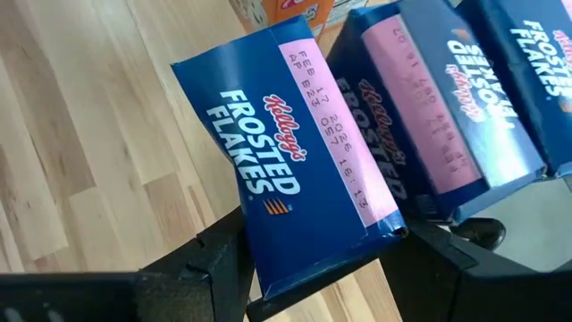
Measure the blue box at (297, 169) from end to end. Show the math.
Real size ≈ 6.6 cm
Edges: (244, 37), (336, 266)
Apparent size = √((336 − 244)² + (266 − 37)²) = 247 px
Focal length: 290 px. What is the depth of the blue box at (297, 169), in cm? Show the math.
Distance from the camera = focal length × real size ÷ apparent size = 290 × 6.6 ÷ 247 = 7.7 cm
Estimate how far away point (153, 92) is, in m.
0.347
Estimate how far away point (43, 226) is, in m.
0.302
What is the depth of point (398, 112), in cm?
8.7
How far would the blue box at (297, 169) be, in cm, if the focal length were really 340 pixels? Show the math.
Distance from the camera = focal length × real size ÷ apparent size = 340 × 6.6 ÷ 247 = 9.1 cm
